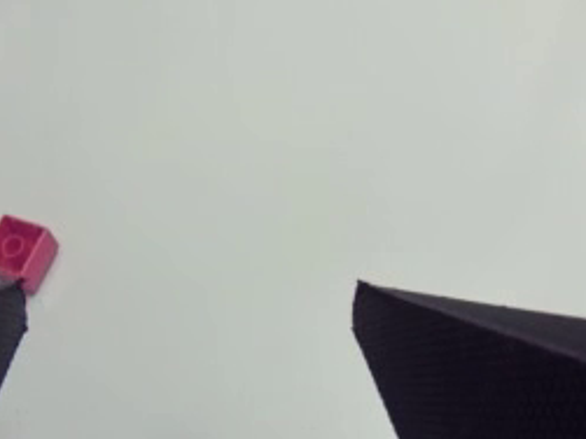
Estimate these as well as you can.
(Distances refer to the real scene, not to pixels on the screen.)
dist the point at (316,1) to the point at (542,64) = 0.18 metres
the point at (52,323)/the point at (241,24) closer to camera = The point at (52,323)
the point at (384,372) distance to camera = 0.10 metres
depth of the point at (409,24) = 0.37 metres
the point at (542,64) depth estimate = 0.34 metres
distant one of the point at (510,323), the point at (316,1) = The point at (316,1)
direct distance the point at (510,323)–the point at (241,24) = 0.35 metres
